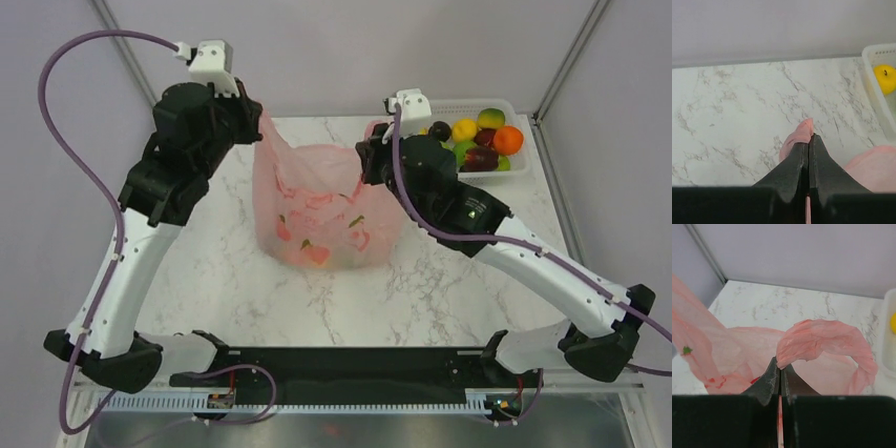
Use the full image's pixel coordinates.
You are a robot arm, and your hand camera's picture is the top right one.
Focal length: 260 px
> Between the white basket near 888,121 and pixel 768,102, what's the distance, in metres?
Estimated: 0.291 m.
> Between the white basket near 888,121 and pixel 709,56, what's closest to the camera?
The white basket near 888,121, I think.
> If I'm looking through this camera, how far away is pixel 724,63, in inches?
Pixel 724,63 sits about 28.0 in away.
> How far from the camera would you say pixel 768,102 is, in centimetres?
Maybe 66.2 cm.
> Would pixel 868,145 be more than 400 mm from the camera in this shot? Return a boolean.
True
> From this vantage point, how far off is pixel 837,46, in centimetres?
It's about 74.3 cm away.
